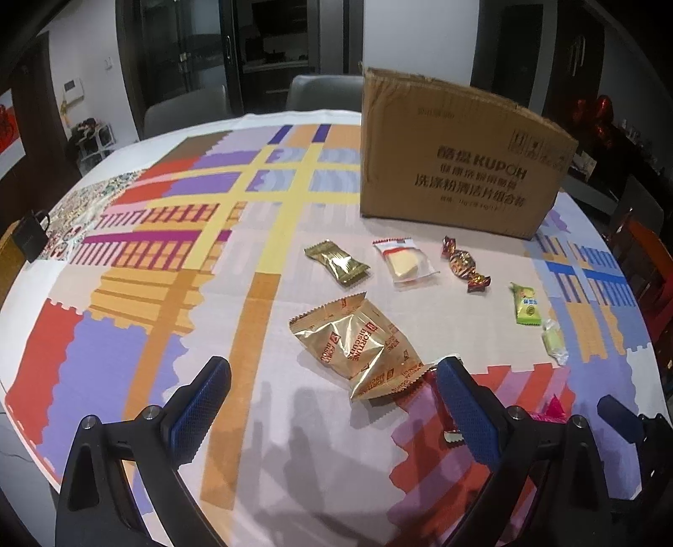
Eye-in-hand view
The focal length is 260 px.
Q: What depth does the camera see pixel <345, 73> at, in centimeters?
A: 103.3
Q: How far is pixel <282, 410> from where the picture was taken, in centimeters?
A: 15.5
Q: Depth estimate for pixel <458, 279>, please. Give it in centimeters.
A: 22.3
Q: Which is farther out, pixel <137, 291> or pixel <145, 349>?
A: pixel <137, 291>
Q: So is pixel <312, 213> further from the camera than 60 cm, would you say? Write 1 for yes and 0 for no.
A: 0
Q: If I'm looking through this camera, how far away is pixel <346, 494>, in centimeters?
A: 12.0
